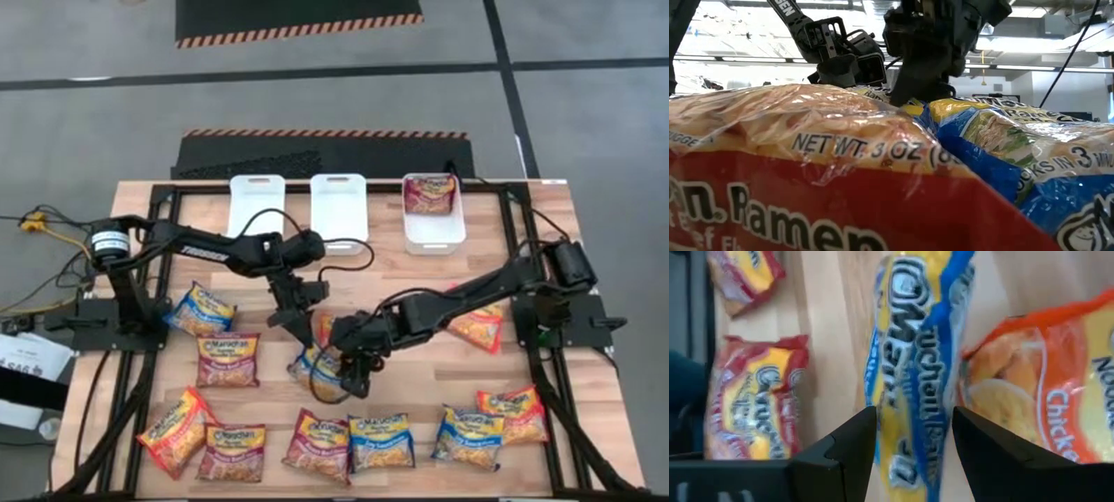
**Question:** Please check if the fingers are aligned to the orange packet at column 1045, row 390 within 2 inches. Return JSON.
**Answer:** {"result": false}

